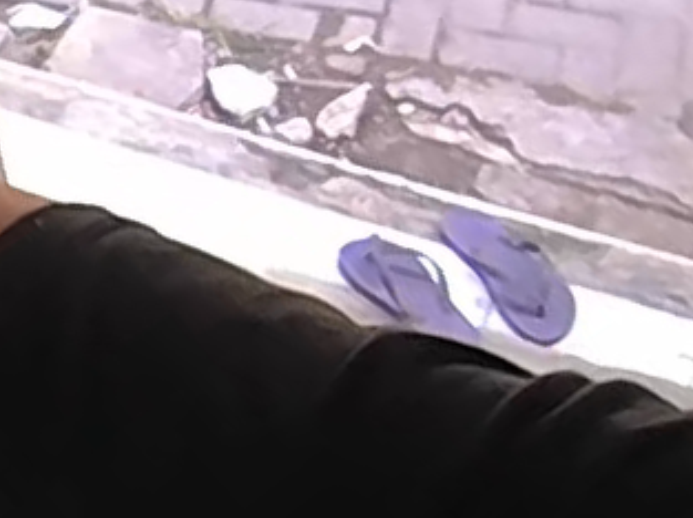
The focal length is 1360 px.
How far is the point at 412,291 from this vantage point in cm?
177.2

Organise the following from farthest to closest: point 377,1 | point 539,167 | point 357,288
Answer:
point 377,1 > point 539,167 > point 357,288

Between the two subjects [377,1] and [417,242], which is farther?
[377,1]

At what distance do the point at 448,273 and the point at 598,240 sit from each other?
24.1 cm

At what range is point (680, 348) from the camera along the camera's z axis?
176.7 cm

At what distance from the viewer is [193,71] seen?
2.16 meters

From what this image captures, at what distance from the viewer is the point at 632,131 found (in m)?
2.05

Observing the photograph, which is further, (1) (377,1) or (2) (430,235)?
(1) (377,1)

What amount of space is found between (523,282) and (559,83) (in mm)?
474

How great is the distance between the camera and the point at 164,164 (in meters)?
2.03

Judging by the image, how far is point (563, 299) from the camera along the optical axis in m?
1.78

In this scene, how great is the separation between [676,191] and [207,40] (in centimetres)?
77.9

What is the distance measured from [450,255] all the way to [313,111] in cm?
40.4

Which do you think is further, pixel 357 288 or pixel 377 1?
pixel 377 1

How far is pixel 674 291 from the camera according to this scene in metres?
1.85

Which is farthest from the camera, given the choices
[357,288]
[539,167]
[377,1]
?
[377,1]

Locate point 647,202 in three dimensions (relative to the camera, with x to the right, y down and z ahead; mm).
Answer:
(432, -80, 1954)

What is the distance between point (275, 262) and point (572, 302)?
48.5cm

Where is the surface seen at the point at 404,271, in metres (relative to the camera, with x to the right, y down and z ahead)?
(0.076, 0.016, 1.789)

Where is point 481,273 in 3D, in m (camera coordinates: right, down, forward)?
(0.181, 0.020, 1.818)

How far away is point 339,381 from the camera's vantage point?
0.883 feet

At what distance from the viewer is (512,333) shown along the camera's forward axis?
1.76 m

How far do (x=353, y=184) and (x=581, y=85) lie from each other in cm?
43.6
